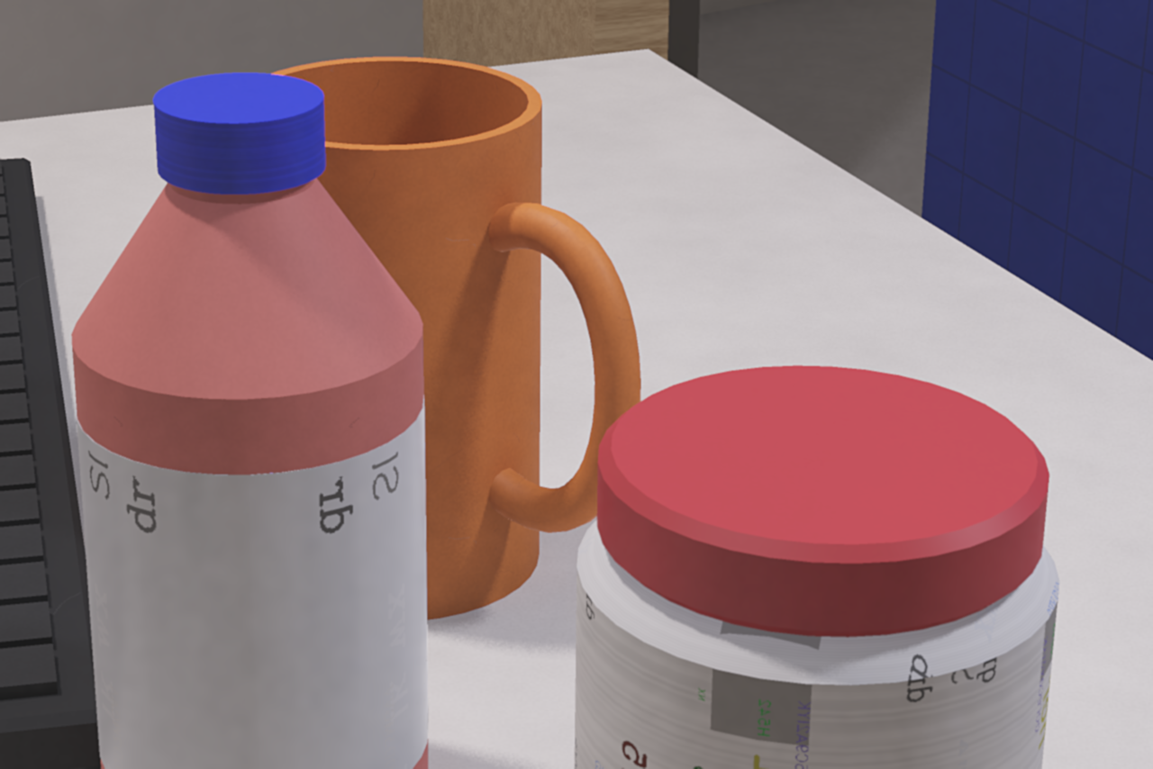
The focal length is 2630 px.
the jar at <814, 580> depth value: 0.37 meters
depth reading for the bottle at <252, 459>: 0.46 meters
3D dist the point at <18, 669> to the point at <240, 511>: 0.10 meters
proximity winner the point at <995, 503> vs the point at <1093, 597>: the point at <995, 503>
the point at <906, 609> depth: 0.38 meters
